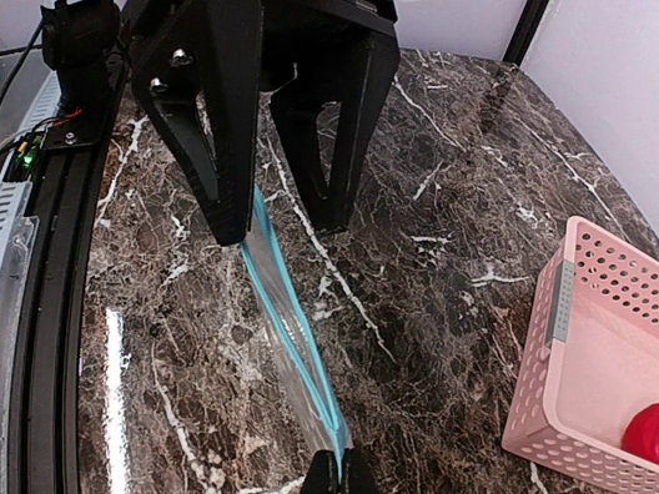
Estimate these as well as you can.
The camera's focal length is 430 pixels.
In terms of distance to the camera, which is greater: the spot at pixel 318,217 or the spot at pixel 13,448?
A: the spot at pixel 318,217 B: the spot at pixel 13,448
B: the spot at pixel 13,448

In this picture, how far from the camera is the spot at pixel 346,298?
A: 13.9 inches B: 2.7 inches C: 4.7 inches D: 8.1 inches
A: 13.9 inches

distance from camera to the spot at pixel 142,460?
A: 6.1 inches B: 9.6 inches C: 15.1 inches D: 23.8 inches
B: 9.6 inches

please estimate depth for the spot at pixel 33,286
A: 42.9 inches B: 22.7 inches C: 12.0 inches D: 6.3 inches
C: 12.0 inches

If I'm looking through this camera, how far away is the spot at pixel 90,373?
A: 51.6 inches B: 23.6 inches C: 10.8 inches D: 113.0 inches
C: 10.8 inches

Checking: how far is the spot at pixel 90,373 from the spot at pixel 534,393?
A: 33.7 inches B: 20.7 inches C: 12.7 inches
C: 12.7 inches

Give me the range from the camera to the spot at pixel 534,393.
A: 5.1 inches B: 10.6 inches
B: 10.6 inches

